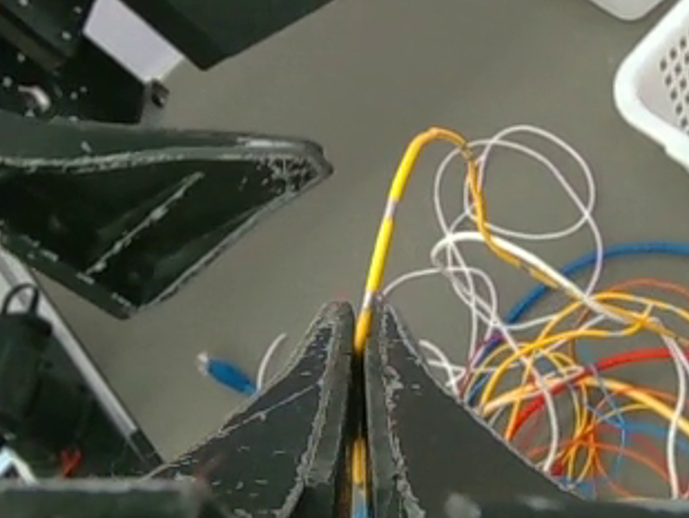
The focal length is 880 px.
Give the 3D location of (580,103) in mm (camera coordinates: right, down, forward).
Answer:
(183, -120, 664)

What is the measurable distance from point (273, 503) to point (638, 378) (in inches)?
20.64

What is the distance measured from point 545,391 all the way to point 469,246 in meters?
0.127

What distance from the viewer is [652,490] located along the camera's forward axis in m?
0.522

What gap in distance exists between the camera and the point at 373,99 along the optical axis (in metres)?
0.741

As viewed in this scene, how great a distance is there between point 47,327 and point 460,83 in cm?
37.1

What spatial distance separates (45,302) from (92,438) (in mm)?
149

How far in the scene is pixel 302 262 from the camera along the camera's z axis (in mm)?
690

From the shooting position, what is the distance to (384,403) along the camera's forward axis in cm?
9.8

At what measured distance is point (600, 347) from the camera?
57.3 cm

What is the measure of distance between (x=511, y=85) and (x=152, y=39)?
373 mm

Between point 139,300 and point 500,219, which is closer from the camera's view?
point 139,300

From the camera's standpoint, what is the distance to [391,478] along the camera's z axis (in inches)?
3.14

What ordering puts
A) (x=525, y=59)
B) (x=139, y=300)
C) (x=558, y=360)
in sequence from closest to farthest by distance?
(x=139, y=300) < (x=558, y=360) < (x=525, y=59)

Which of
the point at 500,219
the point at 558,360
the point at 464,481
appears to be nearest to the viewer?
the point at 464,481

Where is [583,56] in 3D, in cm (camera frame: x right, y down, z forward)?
(19.1, -16.1, 68.3)

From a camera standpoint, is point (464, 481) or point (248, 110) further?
point (248, 110)

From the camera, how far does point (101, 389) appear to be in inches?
27.31

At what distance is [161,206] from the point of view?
25.6cm

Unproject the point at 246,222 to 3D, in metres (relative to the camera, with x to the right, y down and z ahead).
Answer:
(-0.029, -0.011, 0.264)

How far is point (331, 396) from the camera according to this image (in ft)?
0.331

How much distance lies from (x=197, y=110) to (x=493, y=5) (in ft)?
0.941
